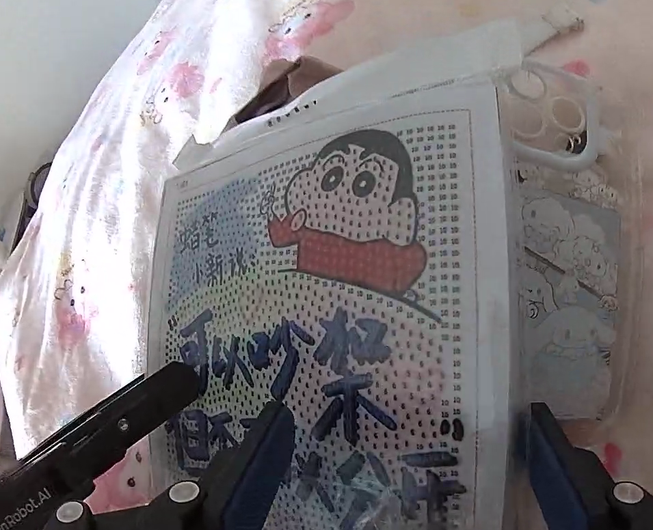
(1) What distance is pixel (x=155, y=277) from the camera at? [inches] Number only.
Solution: 7.8
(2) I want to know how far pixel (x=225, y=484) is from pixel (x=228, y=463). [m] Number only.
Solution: 0.007
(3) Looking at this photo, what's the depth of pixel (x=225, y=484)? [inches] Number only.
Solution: 3.1
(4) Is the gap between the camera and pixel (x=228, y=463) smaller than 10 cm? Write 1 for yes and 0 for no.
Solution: 1
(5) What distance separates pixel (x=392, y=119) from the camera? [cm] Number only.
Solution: 13.1
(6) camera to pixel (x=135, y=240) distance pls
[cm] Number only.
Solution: 30.2
